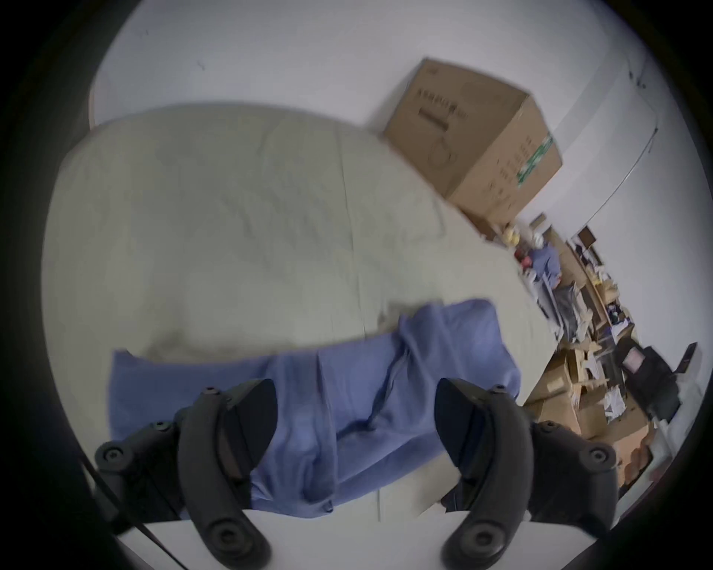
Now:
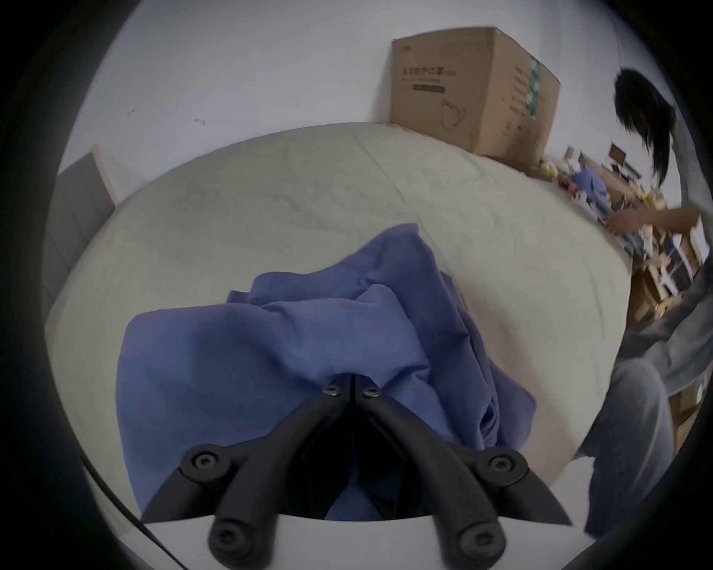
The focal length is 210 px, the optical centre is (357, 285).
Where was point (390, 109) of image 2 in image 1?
[388, 122]
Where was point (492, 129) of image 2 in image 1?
[473, 184]
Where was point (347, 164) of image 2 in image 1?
[316, 183]
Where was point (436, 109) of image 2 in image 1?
[430, 143]
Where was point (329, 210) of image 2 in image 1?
[278, 244]
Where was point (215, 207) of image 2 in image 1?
[174, 193]
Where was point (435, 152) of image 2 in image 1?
[408, 190]
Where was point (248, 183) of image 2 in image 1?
[215, 171]
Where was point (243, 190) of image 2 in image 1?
[206, 179]
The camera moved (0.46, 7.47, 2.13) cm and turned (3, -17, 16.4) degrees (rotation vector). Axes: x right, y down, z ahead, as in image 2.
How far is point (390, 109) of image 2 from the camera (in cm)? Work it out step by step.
In image 1: (388, 122)
Lens distortion: too large to triangulate
Estimated depth: about 83.6 cm
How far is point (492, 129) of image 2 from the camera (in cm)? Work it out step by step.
In image 1: (473, 184)
Lens distortion: too large to triangulate
Estimated depth: about 47.1 cm
